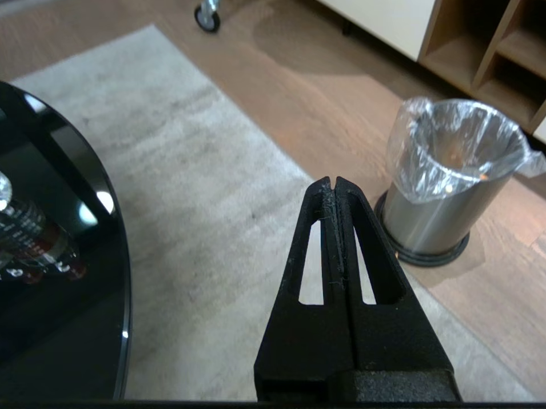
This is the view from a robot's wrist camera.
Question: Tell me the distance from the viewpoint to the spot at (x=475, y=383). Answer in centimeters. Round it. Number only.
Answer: 69

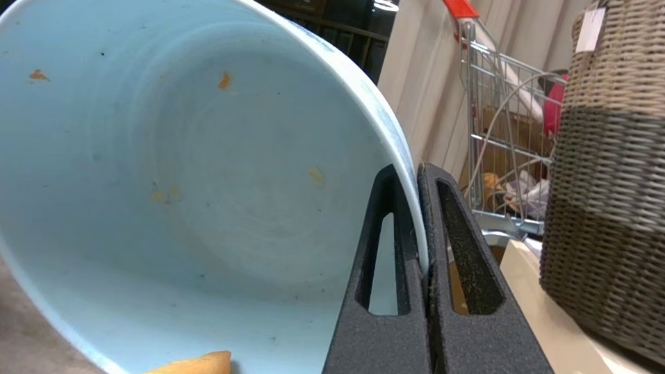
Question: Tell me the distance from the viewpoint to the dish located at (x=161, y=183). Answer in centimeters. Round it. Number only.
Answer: 19

